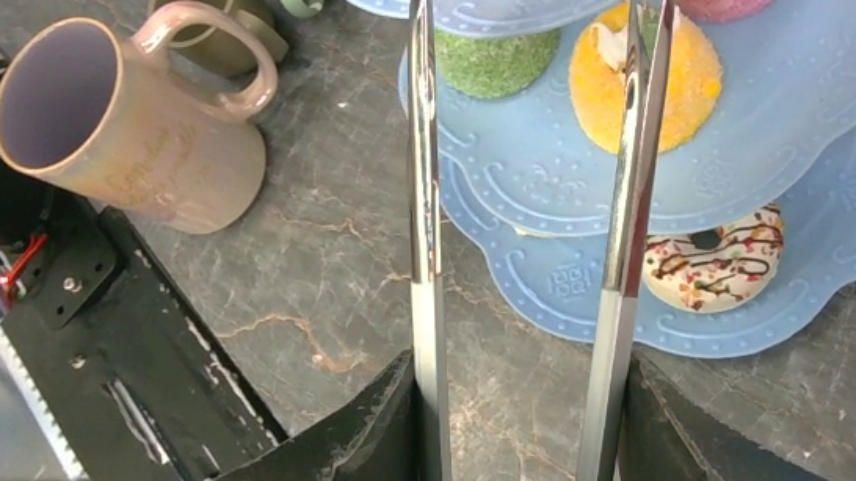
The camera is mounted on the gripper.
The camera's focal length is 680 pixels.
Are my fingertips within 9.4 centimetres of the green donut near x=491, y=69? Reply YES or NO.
NO
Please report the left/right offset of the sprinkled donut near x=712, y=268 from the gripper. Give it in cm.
right 8.2
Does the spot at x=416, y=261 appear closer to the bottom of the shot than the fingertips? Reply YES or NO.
NO
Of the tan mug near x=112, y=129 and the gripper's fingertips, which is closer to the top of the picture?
the tan mug near x=112, y=129
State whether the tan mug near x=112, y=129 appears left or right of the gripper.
left
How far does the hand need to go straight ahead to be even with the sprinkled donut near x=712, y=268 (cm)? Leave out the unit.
11.6
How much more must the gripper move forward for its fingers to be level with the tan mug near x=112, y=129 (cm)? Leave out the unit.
18.8
